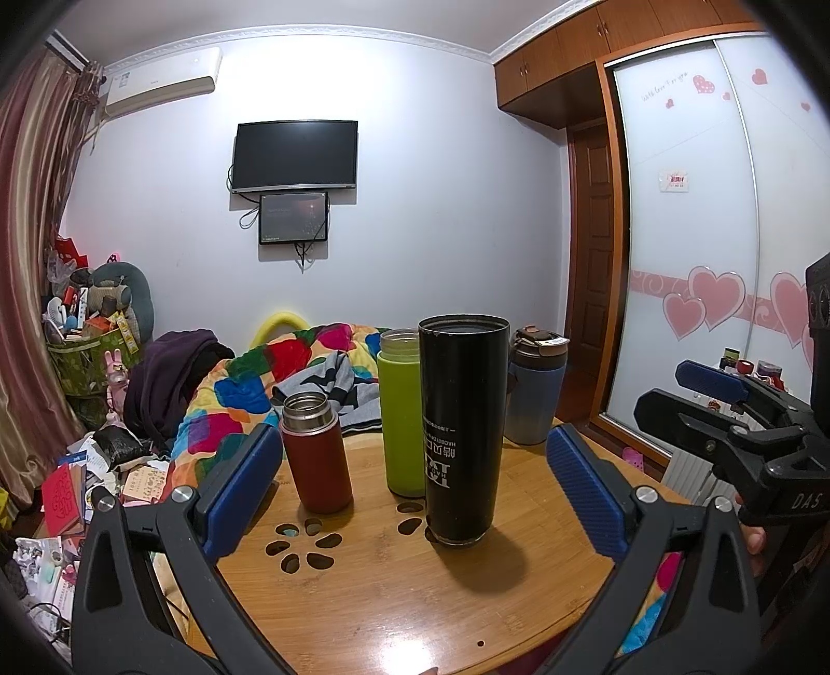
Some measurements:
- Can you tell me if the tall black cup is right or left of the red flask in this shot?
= right
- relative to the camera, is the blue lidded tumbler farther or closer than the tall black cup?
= farther
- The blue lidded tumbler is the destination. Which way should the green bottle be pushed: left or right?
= right
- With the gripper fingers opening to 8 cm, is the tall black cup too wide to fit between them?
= No
